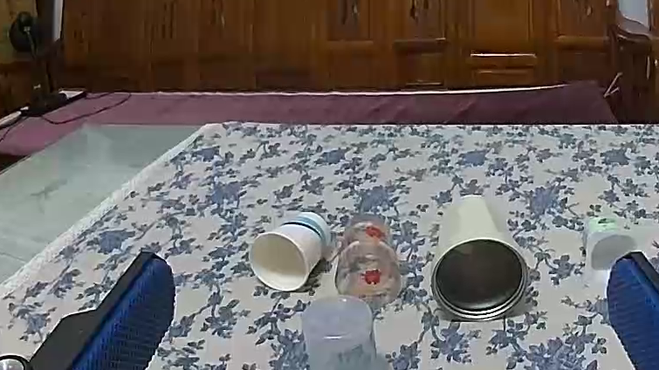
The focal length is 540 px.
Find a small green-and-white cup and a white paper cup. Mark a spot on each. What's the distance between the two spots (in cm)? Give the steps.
Small green-and-white cup: pixel (606, 238), depth ≈ 50.8 cm
White paper cup: pixel (289, 253), depth ≈ 54.6 cm
Gap in the image plane ≈ 32.7 cm
Depth gap = 54.6 − 50.8 = 3.8 cm
Total distance = √(gap in the image plane² + depth gap²) = √(32.7² + 3.8²) = 32.9 cm
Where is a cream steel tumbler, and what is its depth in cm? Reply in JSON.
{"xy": [476, 260], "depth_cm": 50.2}
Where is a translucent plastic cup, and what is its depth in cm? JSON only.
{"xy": [344, 350], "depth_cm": 37.4}
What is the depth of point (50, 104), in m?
1.723
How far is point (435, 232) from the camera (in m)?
0.652
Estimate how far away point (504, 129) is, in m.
0.961
